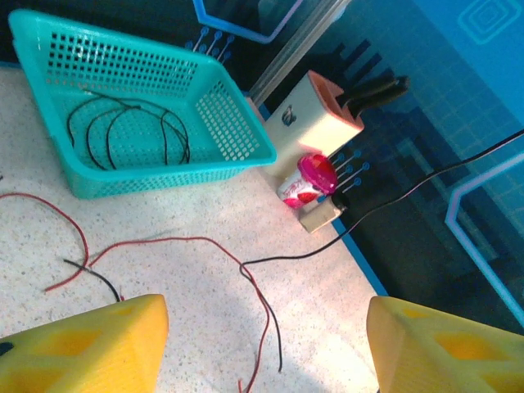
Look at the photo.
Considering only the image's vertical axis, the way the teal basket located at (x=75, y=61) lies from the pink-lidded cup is up.
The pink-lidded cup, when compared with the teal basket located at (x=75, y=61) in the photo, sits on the right.
